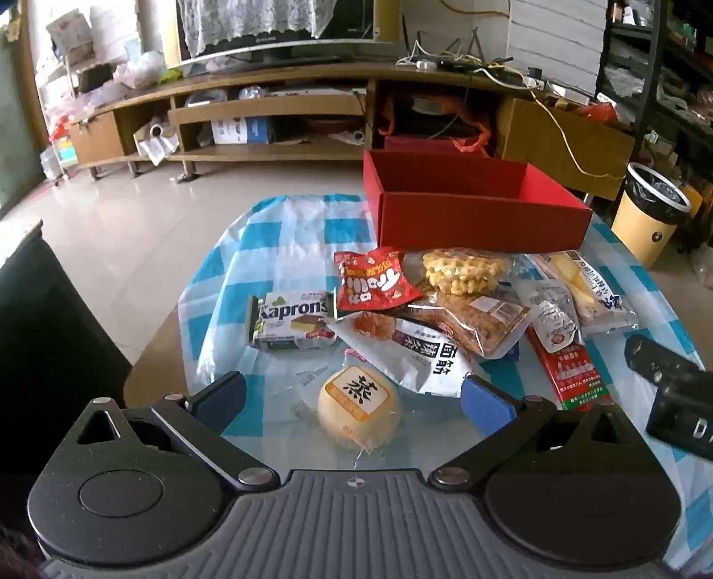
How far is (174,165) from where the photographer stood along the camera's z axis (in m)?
1.234

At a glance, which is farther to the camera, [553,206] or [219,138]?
[219,138]

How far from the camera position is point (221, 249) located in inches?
16.19

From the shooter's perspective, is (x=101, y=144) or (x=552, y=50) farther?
(x=101, y=144)

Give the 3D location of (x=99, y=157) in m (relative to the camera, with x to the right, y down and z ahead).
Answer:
(-1.213, -0.682, 1.112)

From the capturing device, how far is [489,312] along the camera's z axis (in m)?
0.260

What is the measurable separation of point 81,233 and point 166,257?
58.2cm

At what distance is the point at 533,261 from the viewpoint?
36.2 cm

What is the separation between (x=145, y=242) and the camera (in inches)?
33.89

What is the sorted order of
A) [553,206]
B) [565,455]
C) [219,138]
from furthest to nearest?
[219,138] > [553,206] > [565,455]

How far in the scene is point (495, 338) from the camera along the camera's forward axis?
239mm

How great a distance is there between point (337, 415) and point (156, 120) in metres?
1.424

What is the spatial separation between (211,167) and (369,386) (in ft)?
4.178

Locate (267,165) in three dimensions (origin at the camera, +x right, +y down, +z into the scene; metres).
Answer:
(-0.336, -0.513, 1.154)

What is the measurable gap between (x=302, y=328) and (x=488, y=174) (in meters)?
0.403

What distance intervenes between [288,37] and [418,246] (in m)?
0.998

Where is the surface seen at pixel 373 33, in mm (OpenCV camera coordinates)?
(53, -859, 809)

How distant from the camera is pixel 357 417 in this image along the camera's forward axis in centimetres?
20.4

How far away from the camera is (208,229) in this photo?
34.79 inches

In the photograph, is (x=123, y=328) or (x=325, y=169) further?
(x=325, y=169)

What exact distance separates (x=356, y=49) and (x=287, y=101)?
0.480 meters

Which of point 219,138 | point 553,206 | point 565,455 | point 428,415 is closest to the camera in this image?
point 565,455

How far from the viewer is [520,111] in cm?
72.4
